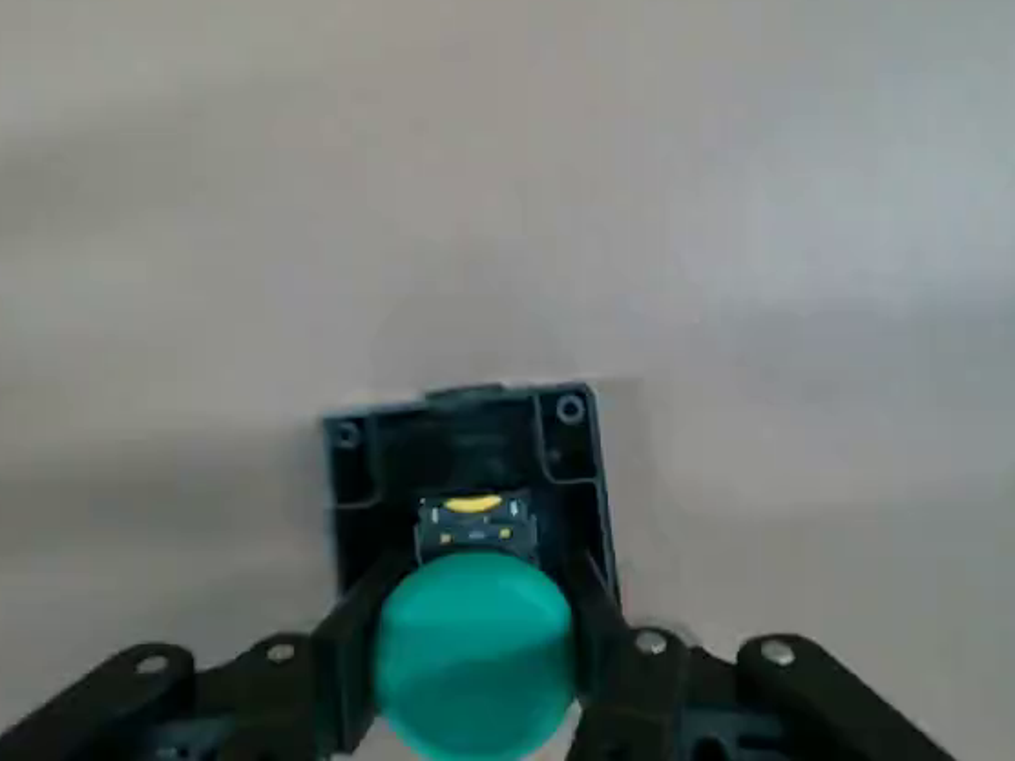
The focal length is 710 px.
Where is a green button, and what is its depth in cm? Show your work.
Location: (475, 654)
Edge pixels: (375, 656), (574, 656)
Apparent size = 574 − 375 = 199 px
Real size ≈ 3.6 cm
Distance from the camera = focal length × real size / apparent size = 710 × 3.6 / 199 = 12.8 cm
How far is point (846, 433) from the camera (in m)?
0.200
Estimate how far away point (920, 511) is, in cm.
19.7
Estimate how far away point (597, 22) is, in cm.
21.2
